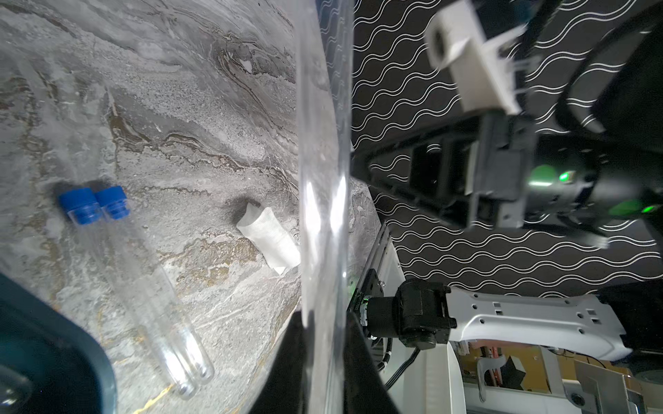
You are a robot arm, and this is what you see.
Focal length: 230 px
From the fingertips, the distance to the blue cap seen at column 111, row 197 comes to 16.7 cm.
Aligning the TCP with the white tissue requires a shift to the left.
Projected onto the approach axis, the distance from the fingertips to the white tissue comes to 14.7 cm.
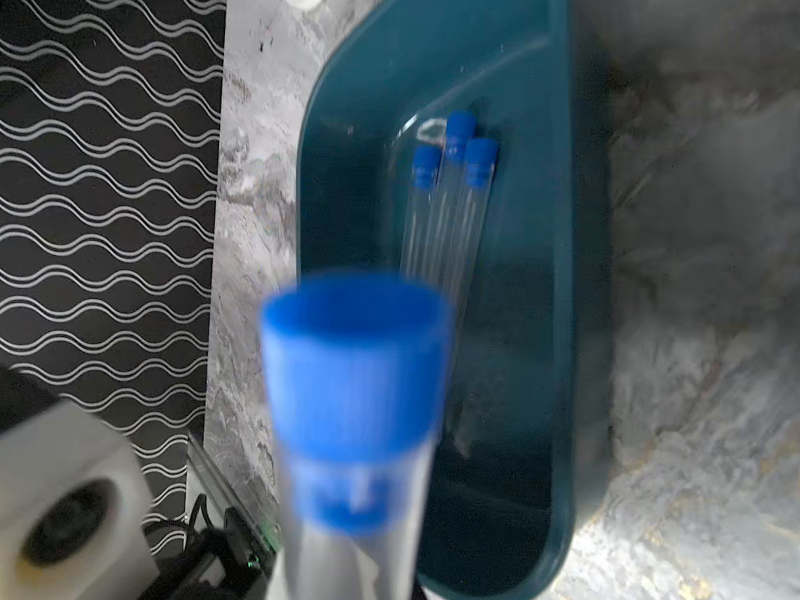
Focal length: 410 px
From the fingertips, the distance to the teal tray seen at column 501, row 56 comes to 22.7 cm.
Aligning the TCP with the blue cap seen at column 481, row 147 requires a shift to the right.
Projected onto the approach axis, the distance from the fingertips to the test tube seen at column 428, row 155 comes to 19.9 cm.
